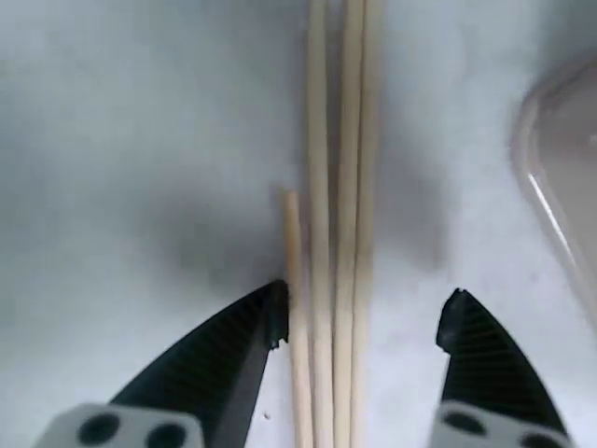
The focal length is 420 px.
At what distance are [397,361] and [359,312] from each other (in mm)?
26

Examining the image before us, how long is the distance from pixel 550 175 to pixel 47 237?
0.166m

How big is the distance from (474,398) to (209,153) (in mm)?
97

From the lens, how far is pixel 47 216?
0.126 m

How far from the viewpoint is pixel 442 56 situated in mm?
134

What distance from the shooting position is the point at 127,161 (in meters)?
0.127

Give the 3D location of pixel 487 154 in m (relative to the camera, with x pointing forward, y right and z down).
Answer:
(0.143, 0.061, -0.024)

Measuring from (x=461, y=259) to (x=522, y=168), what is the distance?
1.49 inches

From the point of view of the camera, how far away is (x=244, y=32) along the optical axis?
125 millimetres

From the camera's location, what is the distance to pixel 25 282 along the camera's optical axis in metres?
0.129

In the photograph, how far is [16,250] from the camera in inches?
4.98

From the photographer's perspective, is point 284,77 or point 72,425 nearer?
point 72,425

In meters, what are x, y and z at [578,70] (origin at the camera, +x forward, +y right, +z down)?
(0.142, 0.092, -0.052)

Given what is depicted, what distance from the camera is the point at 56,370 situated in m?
0.136

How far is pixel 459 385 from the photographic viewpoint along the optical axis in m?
0.089

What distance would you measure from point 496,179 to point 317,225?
0.065 m

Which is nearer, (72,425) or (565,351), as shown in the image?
(72,425)

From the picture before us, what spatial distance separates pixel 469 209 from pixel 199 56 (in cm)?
10.1

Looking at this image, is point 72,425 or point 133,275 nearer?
point 72,425

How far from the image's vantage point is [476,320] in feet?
0.365

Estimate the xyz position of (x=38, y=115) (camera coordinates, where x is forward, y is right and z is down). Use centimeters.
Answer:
(12.0, -7.6, -3.1)
